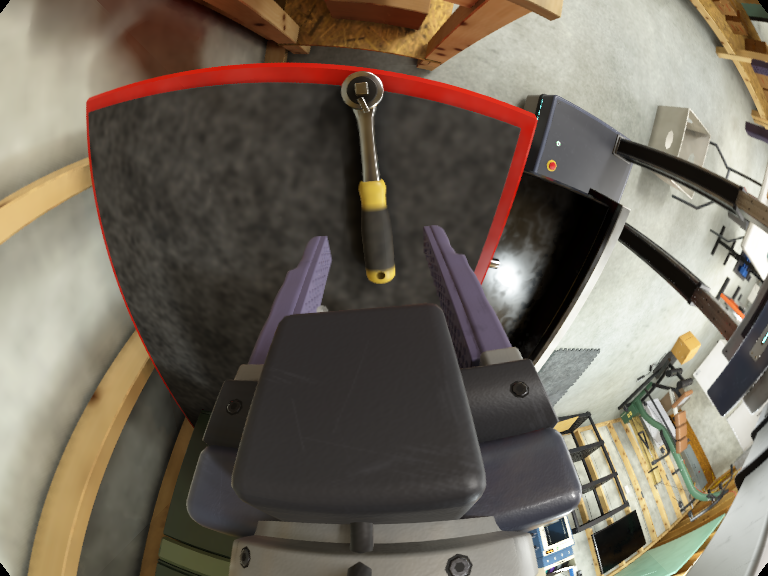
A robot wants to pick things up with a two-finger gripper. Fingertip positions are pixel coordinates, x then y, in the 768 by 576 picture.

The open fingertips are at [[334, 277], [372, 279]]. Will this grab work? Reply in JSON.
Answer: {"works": false, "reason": "finger_hits_object"}

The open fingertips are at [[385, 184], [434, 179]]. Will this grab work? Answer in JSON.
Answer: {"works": false, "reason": "finger_hits_object"}

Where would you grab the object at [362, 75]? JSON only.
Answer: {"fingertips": [[346, 184], [396, 180]]}

